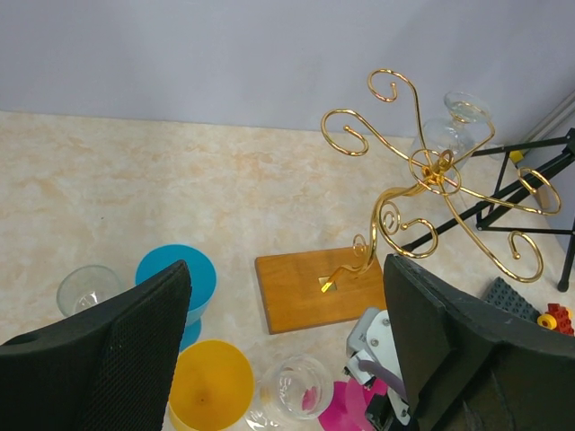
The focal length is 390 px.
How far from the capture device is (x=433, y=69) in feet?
2.46

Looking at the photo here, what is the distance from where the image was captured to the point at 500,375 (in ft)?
0.22

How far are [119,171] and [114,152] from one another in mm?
43

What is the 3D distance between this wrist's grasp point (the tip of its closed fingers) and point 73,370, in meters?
0.09

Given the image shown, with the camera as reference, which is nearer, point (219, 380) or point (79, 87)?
point (219, 380)

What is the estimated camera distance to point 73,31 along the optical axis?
0.57 m

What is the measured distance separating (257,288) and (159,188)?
240 millimetres

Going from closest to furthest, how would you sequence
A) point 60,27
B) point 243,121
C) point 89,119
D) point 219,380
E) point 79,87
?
point 219,380 < point 60,27 < point 79,87 < point 89,119 < point 243,121

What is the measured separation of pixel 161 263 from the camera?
425mm

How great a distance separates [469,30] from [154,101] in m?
0.58

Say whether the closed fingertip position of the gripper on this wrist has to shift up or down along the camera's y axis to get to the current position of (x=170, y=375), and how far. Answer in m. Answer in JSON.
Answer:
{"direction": "down", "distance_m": 0.031}

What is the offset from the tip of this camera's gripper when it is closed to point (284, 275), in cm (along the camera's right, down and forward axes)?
(-0.7, 7.5, 46.3)

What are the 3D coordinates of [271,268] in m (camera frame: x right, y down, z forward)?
(-0.025, 0.084, 0.612)

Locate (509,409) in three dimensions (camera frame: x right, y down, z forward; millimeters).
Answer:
(38, 33, 65)

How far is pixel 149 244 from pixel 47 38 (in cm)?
33.9

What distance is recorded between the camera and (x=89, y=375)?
0.237ft

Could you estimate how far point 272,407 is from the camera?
1.703ft

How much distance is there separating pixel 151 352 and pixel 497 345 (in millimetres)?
83

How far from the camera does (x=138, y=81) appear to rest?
0.66 m

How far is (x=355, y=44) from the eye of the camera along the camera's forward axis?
2.216ft

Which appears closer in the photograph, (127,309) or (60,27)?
(127,309)

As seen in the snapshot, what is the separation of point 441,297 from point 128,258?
1.831ft

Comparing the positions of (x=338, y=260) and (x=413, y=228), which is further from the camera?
(x=413, y=228)

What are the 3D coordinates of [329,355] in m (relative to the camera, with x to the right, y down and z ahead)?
(0.062, 0.210, 0.581)

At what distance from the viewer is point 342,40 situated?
664 mm

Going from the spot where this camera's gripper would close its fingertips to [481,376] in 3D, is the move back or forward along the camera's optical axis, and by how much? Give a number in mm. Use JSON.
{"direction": "back", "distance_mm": 74}

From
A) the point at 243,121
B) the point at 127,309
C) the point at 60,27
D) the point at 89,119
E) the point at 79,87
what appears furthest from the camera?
the point at 243,121
